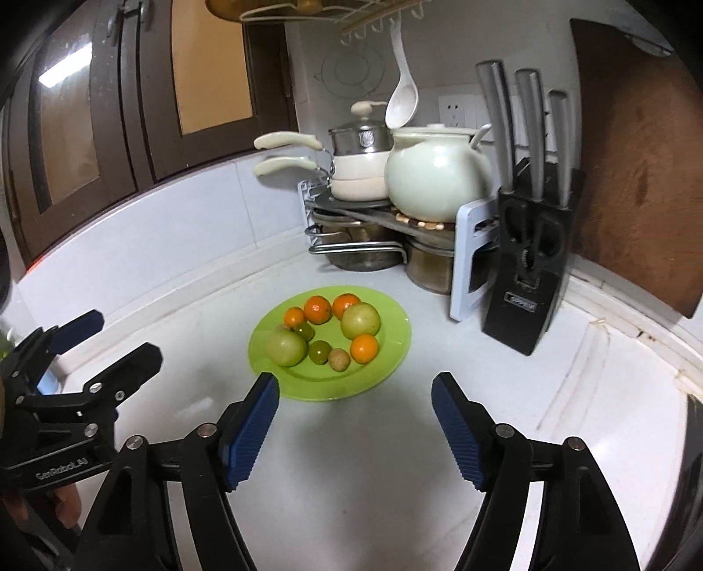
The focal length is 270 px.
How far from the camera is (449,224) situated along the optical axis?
0.336 m

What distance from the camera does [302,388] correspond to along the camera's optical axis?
0.292 m

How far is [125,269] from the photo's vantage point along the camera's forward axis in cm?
39.6

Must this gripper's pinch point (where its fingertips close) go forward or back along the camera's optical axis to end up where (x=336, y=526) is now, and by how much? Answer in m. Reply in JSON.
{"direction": "forward", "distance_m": 0.046}

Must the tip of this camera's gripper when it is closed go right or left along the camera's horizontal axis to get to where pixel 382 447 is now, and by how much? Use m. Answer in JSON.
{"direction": "right", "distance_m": 0.025}

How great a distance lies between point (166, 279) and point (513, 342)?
629mm

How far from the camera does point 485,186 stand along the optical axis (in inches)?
11.61

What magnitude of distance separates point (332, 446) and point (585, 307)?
45.1 centimetres

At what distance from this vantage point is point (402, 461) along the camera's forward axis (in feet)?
0.732

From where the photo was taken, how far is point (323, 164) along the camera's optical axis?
55.8 cm

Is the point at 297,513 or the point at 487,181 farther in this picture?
the point at 487,181

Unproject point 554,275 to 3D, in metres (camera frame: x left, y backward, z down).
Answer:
(-0.219, -0.240, -0.030)

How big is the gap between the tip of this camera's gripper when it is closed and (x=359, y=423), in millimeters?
162

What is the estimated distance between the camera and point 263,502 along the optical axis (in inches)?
7.63

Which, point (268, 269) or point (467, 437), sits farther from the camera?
point (268, 269)

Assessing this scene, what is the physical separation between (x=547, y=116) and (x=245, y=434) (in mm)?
503

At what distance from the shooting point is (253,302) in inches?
18.81

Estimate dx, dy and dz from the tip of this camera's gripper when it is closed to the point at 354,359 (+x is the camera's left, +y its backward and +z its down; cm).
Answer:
(0.3, -19.2, 3.3)

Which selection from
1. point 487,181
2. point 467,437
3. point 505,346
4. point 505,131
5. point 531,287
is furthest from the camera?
point 505,346

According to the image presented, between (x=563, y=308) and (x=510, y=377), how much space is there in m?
0.199

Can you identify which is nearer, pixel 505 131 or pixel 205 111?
pixel 505 131

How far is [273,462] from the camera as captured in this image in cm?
23.1

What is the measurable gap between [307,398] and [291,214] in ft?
1.459

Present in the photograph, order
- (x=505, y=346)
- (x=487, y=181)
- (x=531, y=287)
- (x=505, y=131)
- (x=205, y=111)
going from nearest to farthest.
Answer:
(x=505, y=131)
(x=531, y=287)
(x=487, y=181)
(x=505, y=346)
(x=205, y=111)

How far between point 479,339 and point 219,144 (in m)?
0.624

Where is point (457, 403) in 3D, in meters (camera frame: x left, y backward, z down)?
(-0.036, -0.088, 0.036)

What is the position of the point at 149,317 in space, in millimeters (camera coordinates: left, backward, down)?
(436, -450, 33)
